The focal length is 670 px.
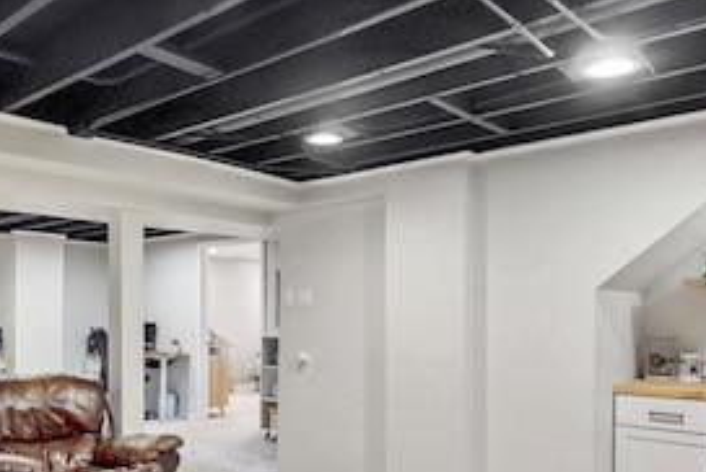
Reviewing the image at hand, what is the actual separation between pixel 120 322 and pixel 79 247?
4.98 meters

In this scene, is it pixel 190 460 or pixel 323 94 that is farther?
pixel 190 460

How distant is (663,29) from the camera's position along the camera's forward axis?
2.58 meters

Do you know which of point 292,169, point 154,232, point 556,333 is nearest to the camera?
point 556,333

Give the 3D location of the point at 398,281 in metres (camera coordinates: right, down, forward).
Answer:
(0.27, 0.33, 4.56)

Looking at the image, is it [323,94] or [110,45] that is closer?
[110,45]

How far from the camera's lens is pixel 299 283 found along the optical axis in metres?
5.29

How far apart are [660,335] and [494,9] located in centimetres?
291

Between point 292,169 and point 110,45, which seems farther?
point 292,169

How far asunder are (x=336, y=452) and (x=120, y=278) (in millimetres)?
2066

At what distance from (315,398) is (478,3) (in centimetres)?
342

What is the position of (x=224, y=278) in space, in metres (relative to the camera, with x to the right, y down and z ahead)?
(-2.34, 0.82, 11.75)

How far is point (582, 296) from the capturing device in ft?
13.0

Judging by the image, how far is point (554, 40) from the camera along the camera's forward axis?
9.00 feet

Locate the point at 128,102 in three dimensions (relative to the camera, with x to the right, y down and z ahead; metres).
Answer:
(-1.08, -0.61, 3.19)

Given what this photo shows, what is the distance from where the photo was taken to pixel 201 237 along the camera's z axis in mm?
8697

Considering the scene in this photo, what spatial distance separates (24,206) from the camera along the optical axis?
15.1ft

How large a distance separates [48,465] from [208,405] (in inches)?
209

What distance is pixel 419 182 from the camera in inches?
180

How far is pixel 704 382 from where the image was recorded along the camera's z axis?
164 inches

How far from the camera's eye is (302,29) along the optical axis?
2563mm

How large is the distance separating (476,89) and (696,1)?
102 cm

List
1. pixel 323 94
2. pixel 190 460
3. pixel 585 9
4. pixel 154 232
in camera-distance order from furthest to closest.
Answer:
pixel 154 232
pixel 190 460
pixel 323 94
pixel 585 9
